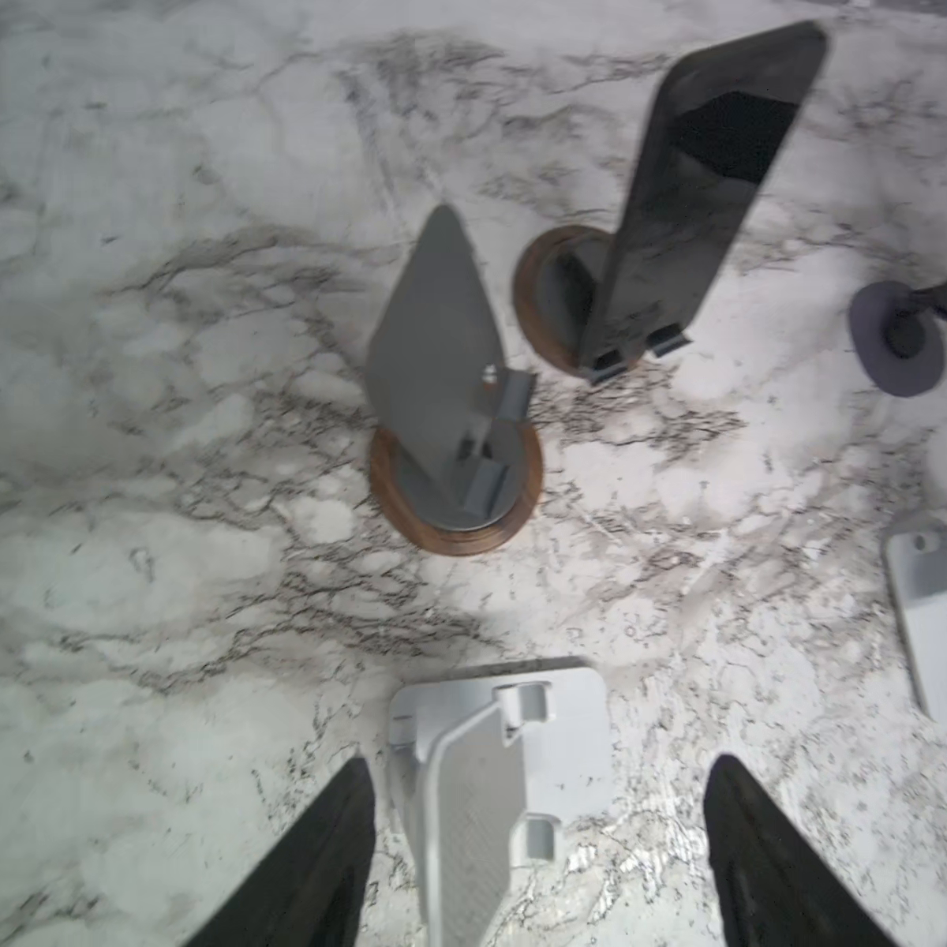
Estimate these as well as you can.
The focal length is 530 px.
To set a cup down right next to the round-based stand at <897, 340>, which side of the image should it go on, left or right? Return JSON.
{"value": "right"}
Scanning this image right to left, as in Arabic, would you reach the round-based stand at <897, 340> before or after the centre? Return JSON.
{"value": "before"}
